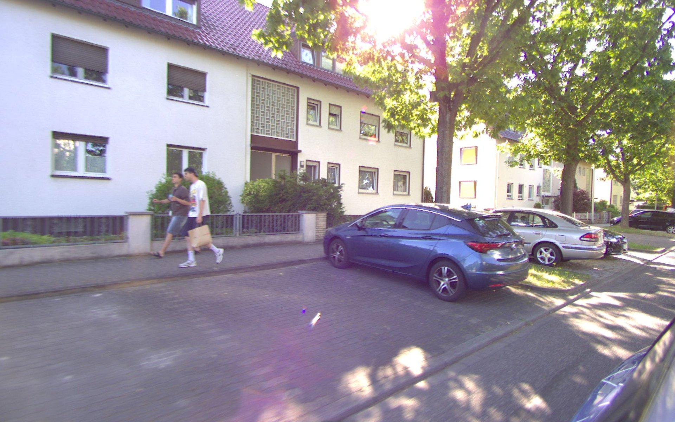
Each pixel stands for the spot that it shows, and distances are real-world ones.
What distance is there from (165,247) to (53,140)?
6.43m

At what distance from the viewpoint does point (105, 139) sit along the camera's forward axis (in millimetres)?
11303

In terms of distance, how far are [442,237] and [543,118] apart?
11.5 meters

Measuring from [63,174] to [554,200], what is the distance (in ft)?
130

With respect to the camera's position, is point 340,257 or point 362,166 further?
point 362,166

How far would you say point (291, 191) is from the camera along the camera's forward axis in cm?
1138

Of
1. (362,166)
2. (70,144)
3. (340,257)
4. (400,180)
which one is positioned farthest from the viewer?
(400,180)

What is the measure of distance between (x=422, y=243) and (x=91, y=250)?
6.44 meters

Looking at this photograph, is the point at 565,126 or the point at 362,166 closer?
the point at 565,126

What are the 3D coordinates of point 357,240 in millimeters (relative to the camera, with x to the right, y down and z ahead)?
(491, 652, 7059)

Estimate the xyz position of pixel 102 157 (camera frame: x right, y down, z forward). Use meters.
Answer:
(-7.50, -1.54, 11.38)

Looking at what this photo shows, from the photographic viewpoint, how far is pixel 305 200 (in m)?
10.9

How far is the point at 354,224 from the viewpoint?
23.8 feet

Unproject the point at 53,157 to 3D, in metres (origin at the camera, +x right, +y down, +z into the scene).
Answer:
(-8.45, -1.43, 10.55)

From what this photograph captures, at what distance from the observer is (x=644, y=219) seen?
23529 millimetres

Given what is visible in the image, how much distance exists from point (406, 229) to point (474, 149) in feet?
86.1

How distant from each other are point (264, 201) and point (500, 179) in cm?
2243

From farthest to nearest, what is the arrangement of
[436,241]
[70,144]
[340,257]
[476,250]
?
1. [70,144]
2. [340,257]
3. [436,241]
4. [476,250]

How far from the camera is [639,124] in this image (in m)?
14.3

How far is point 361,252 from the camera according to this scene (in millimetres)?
6907

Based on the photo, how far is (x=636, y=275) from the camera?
8008mm

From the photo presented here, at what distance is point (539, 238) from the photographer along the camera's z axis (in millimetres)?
9068

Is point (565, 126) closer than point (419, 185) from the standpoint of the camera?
Yes
